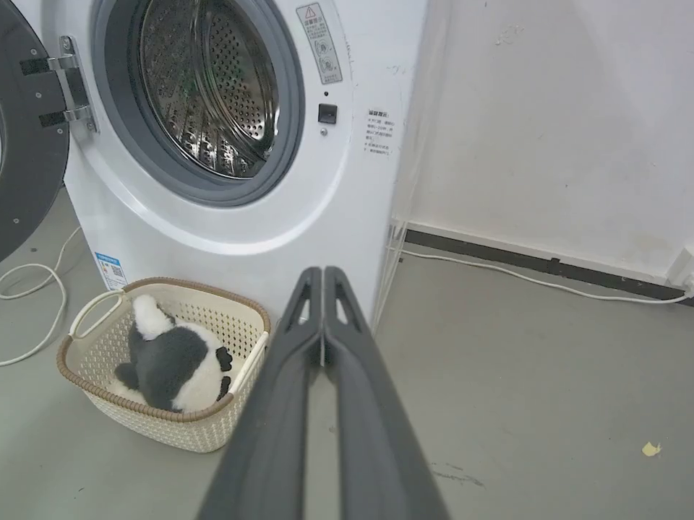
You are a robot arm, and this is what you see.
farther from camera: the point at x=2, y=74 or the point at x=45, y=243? point at x=45, y=243
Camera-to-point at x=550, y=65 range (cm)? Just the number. 75.2
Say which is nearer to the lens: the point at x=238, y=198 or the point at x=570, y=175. point at x=238, y=198
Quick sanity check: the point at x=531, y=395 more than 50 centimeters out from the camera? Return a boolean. true
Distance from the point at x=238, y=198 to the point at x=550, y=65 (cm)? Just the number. 69.4
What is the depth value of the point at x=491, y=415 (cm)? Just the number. 65.5
